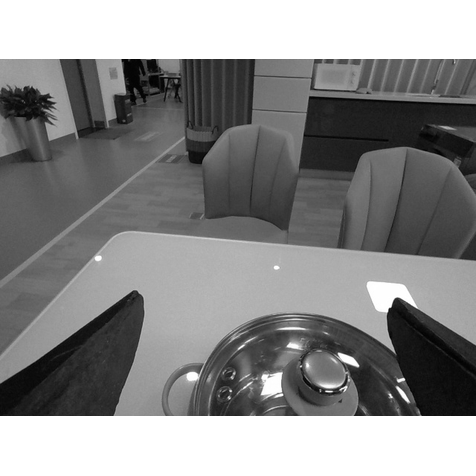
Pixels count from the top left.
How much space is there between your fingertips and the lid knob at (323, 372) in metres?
0.201 m
